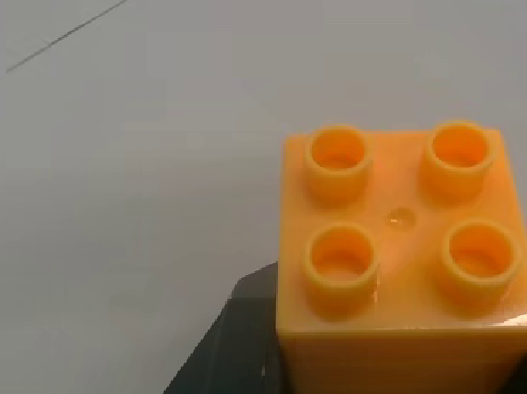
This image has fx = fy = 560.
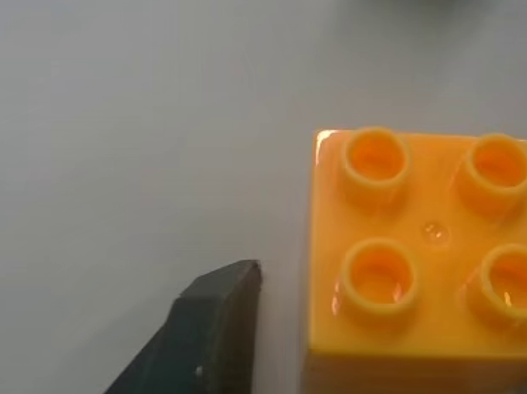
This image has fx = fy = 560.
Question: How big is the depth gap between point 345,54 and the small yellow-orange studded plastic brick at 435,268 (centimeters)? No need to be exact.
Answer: 6cm

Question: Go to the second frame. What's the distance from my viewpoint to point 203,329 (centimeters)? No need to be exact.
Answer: 7cm

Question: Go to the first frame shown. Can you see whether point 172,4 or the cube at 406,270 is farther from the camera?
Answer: Point 172,4

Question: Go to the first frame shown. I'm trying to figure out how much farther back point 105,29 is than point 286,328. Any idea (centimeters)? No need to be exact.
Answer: 10cm

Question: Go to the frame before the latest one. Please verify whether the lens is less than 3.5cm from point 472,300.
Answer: No

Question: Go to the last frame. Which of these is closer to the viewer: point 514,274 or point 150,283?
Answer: Point 514,274

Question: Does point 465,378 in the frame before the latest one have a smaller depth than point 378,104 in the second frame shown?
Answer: Yes

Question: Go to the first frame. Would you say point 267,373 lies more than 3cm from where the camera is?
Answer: Yes

